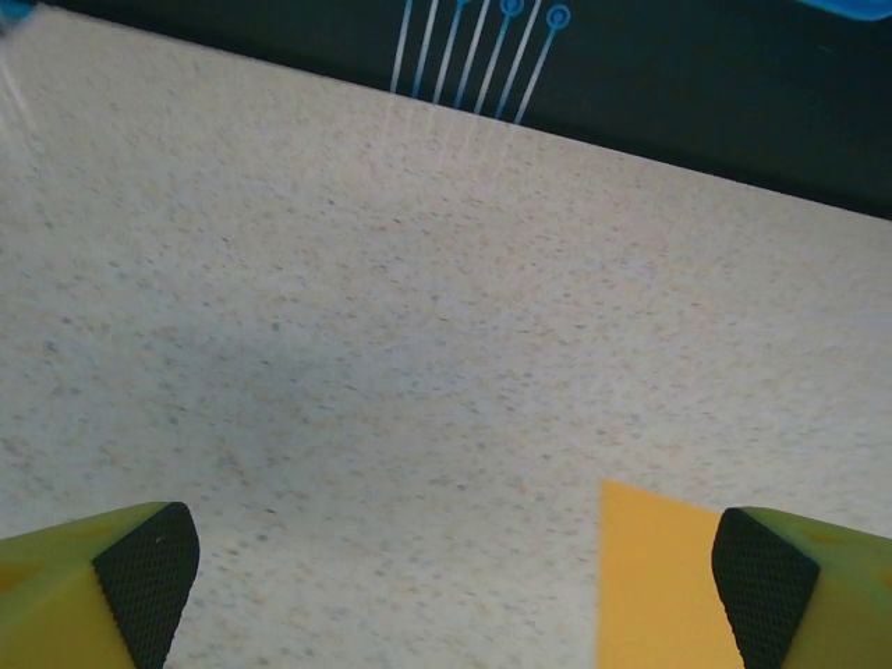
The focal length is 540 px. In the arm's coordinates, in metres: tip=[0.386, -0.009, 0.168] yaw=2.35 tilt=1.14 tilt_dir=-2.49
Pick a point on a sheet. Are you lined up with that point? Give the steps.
Sheet: at (655, 586)
Going straight down, the gripper lands at: (349, 651)
Error right in the picture ~ 0.145 m
Error up in the picture ~ 0.034 m
Picture right, in the arm's axes = (cos(yaw), sin(yaw)) = (cos(2.35), sin(2.35)) = (-0.703, 0.711)
Picture up, in the arm's axes = (-sin(yaw), cos(yaw)) = (-0.711, -0.703)
Move = error right * picture right + error up * picture up = 0.145 * (-0.703, 0.711) + 0.034 * (-0.711, -0.703) = (-0.126, 0.079) m
New position = tip + move = (0.386, -0.009) + (-0.126, 0.079) = (0.260, 0.070) m
Distance to move = sqrt((-0.126)**2 + 0.079**2) = 0.149 m
Lined up (within 0.02 m)? 0.149 >= 0.02, so no
